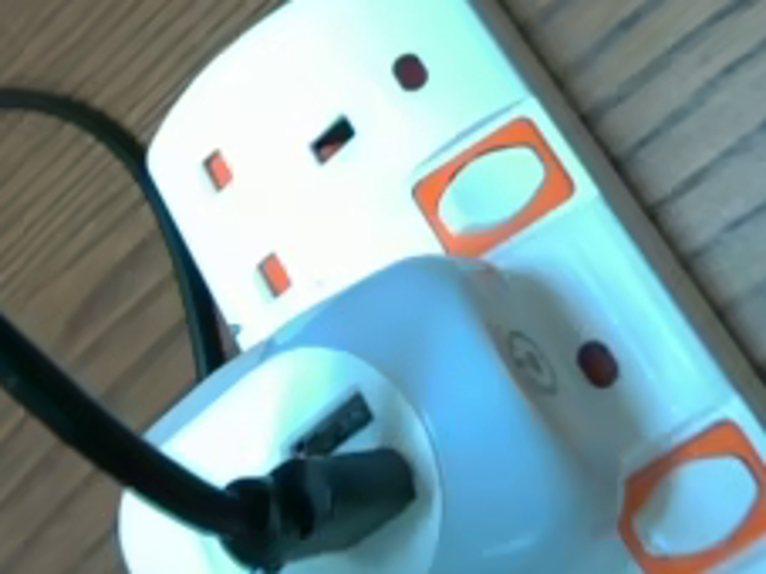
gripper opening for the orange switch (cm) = 2.1
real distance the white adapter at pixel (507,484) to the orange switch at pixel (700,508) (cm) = 3.6
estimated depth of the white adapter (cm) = 12.8
